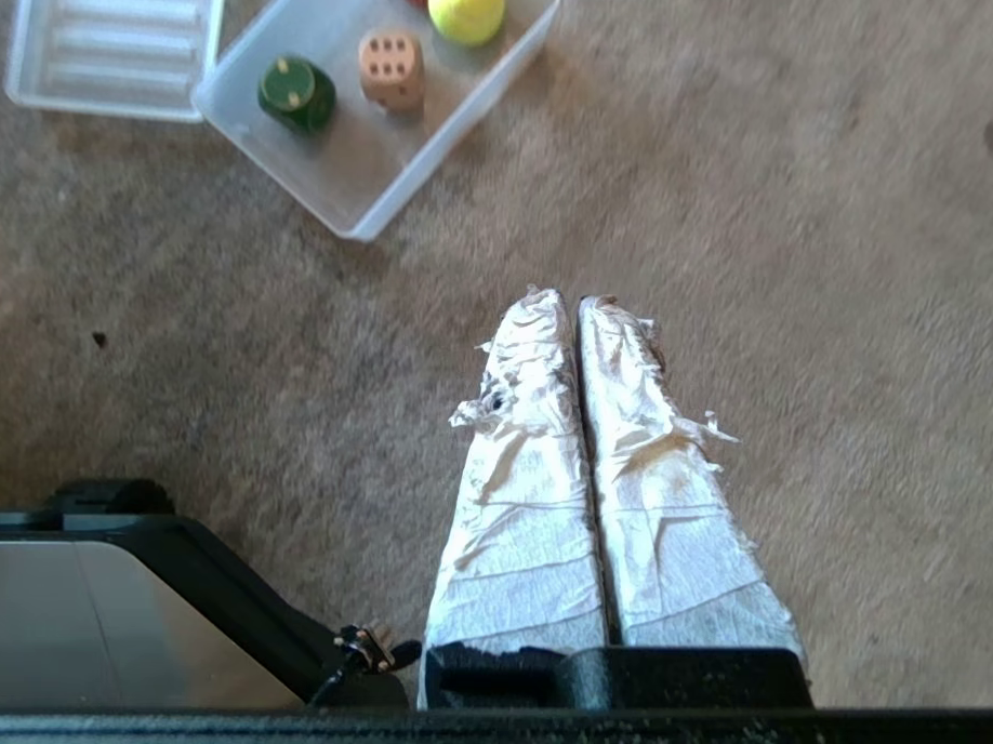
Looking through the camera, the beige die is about 60cm away.
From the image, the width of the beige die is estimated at 5cm.
